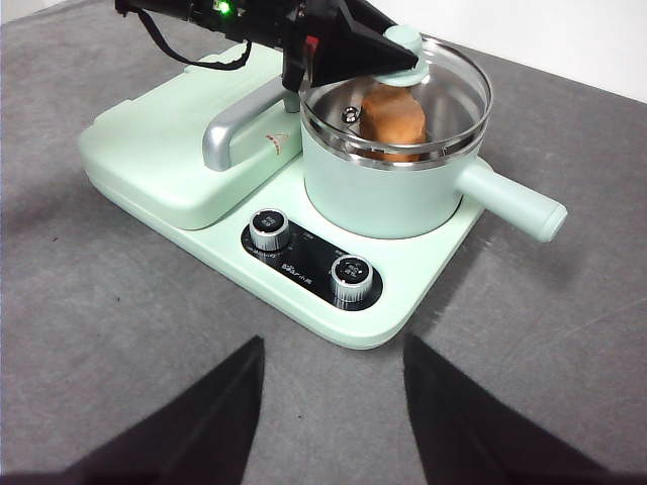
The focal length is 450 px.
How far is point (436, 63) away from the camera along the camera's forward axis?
40.0cm

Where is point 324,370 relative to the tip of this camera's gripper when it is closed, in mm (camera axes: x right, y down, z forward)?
(-7, 77, 251)

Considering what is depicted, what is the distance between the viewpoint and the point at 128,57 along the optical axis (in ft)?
2.255

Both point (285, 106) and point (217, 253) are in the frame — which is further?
point (285, 106)

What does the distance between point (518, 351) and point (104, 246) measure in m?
0.398

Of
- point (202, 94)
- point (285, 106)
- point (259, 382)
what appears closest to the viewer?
point (259, 382)

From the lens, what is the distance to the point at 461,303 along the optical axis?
41.7 centimetres

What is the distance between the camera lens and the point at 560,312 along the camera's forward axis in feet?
1.357

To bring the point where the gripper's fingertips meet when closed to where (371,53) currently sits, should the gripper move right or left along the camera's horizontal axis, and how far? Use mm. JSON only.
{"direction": "right", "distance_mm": 27}

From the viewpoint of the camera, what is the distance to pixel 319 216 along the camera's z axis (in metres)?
0.412

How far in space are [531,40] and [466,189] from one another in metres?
0.438

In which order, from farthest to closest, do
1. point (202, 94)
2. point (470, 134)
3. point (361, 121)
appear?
point (202, 94)
point (361, 121)
point (470, 134)

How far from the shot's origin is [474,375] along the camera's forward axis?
1.226 feet

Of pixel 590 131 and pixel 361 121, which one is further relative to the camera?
pixel 590 131

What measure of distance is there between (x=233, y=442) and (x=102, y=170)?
15.12 inches

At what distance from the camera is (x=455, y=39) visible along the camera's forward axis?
0.734 m

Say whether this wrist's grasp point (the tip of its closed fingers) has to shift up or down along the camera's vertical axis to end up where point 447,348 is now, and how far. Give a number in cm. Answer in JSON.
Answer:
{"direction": "down", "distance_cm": 6.2}

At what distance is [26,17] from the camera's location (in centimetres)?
76.3

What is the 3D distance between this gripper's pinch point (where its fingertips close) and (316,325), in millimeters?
228

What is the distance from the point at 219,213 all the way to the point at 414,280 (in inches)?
6.99

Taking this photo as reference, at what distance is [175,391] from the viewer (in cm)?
36.1

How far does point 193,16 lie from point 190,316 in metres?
0.241

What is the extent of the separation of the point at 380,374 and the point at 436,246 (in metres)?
0.118

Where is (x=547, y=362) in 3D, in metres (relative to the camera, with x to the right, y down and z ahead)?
(0.180, 0.101, 0.382)

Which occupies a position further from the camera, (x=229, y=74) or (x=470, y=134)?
(x=229, y=74)

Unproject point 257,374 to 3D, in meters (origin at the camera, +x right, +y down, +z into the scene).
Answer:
(-0.018, 0.033, 0.112)

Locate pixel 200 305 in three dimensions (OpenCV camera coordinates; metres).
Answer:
(-0.118, 0.059, 0.412)
